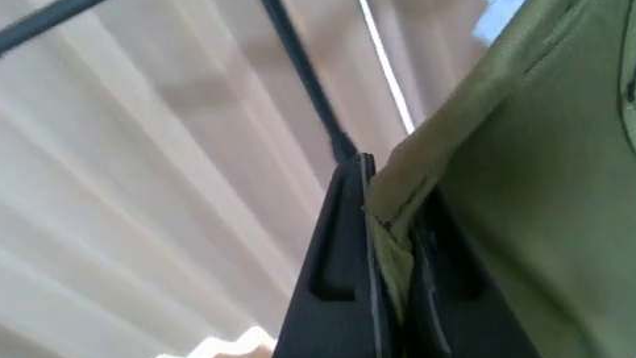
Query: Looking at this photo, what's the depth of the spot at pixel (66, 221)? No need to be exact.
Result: around 97cm
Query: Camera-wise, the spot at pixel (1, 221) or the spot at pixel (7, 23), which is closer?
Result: the spot at pixel (7, 23)
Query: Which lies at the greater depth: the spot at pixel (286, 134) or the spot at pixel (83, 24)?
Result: the spot at pixel (286, 134)
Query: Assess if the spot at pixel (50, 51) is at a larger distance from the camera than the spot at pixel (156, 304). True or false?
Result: false
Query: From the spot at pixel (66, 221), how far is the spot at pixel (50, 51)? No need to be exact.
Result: around 41cm
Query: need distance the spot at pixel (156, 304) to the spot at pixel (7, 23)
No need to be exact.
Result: around 78cm
